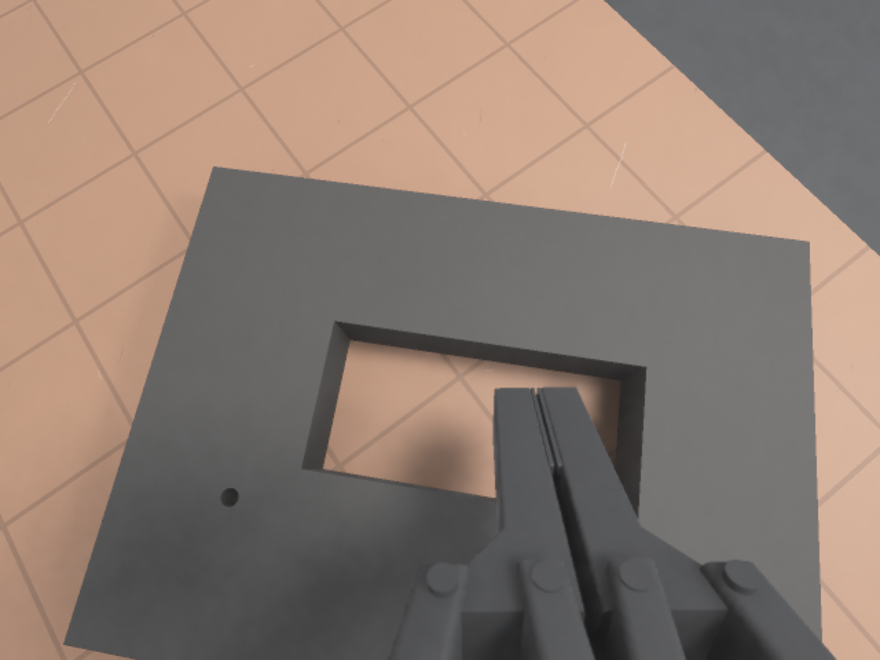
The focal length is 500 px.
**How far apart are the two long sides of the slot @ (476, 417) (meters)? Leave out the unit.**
0.04

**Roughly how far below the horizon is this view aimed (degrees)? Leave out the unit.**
75

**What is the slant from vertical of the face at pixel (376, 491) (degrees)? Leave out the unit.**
90

